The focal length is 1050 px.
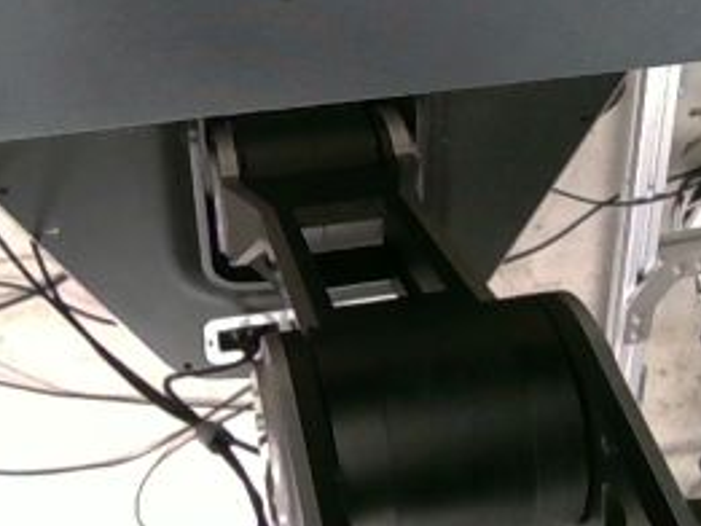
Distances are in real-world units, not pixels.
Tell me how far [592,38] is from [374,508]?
31.8cm

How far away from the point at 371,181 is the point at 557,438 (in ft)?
1.14

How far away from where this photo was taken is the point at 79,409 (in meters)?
1.44

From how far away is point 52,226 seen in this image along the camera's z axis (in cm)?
92.2

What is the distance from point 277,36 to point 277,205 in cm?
56.7

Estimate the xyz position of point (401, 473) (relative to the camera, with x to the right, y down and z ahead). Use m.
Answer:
(0.023, 0.097, 0.500)

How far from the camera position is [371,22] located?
0.21 m

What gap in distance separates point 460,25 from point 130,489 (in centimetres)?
142.5

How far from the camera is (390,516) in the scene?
19.82 inches

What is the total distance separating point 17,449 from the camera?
1.47m

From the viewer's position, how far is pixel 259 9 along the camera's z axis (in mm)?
208

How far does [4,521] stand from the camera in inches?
60.80

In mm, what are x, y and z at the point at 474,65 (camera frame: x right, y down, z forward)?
(27, -44, 228)

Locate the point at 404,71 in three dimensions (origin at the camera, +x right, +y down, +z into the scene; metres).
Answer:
(0.011, -0.042, 0.224)

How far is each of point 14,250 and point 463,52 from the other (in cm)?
113.4

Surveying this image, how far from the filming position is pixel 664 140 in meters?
1.35

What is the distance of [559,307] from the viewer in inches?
21.45

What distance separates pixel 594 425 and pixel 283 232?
0.31m
